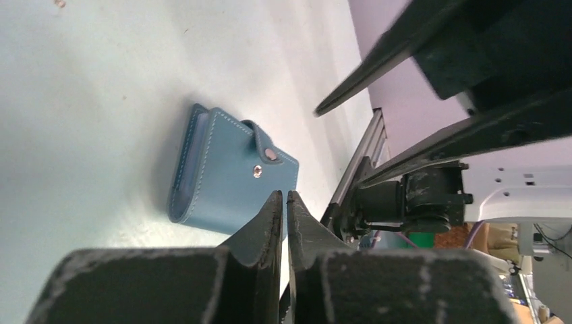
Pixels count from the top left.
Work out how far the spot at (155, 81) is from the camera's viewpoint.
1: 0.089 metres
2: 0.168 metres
2: 0.168 metres
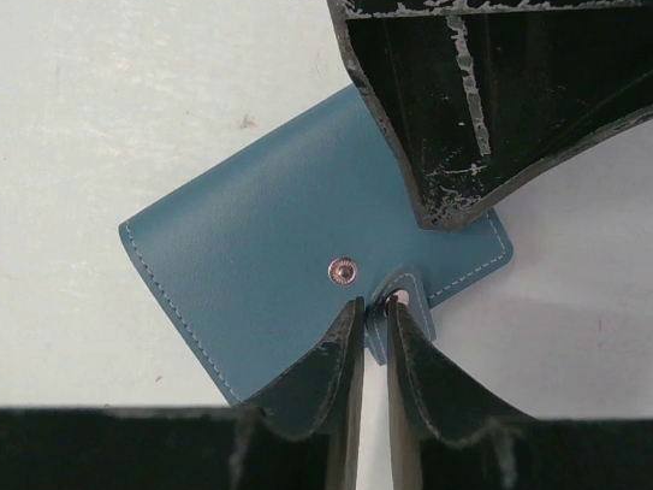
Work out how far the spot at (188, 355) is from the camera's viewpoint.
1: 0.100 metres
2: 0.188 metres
2: 0.188 metres
